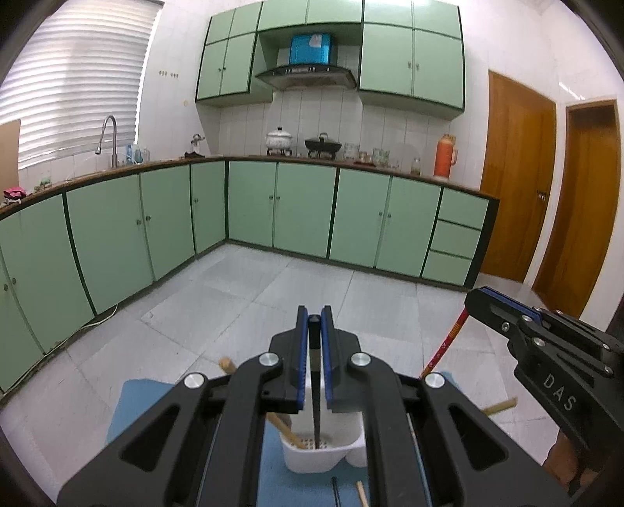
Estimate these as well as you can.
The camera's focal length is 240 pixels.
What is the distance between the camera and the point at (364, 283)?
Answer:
about 167 cm
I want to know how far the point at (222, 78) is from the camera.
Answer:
about 161 cm
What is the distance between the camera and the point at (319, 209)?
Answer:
about 174 cm
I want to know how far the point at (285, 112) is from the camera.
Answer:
about 203 cm
